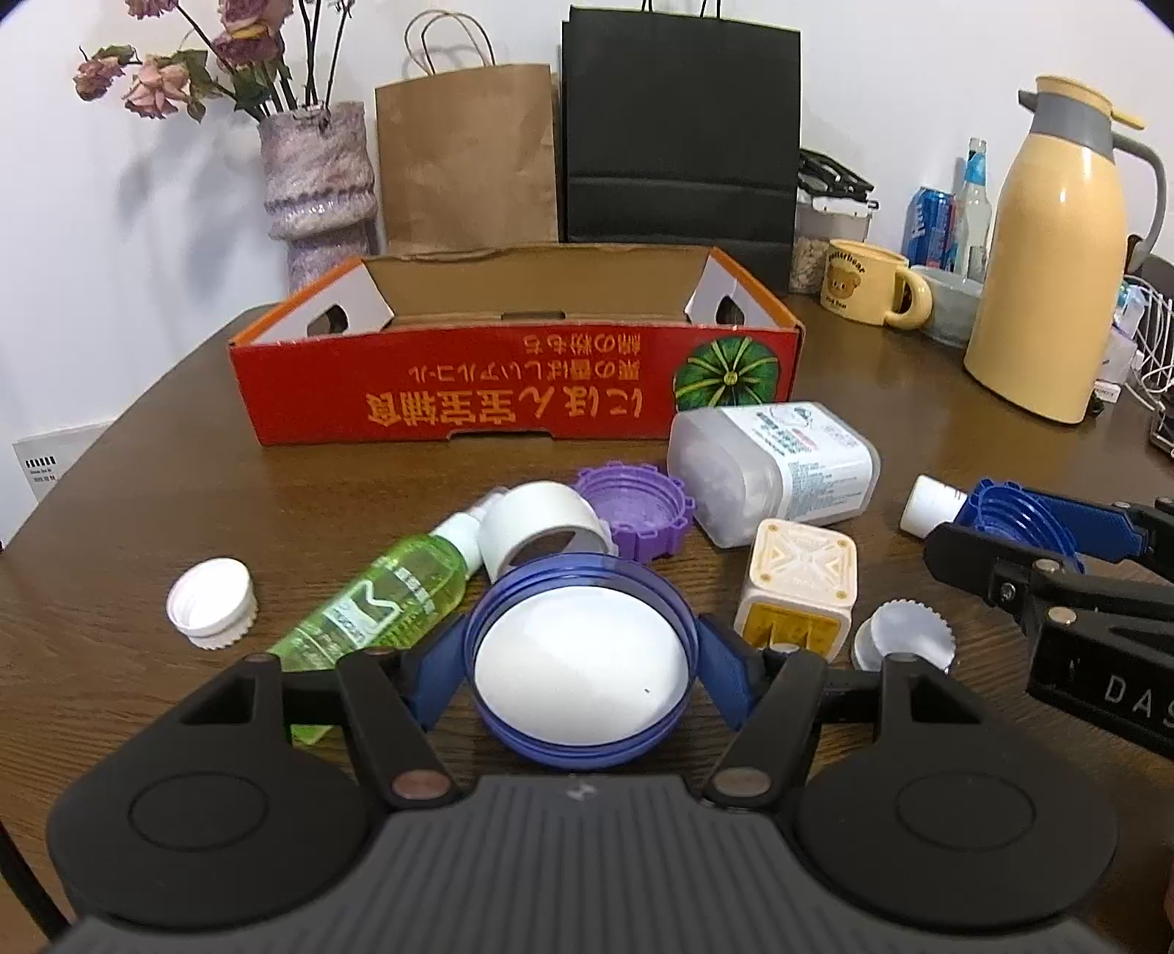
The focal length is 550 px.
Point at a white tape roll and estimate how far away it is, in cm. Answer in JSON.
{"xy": [540, 518], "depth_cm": 18.3}
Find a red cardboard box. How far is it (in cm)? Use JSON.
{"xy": [556, 339], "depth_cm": 26.8}
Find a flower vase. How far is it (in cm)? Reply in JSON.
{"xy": [320, 177], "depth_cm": 45.7}
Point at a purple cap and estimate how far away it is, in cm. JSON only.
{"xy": [646, 508], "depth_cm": 22.8}
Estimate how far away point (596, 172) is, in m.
0.497
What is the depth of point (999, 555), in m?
0.121
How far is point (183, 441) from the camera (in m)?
0.320
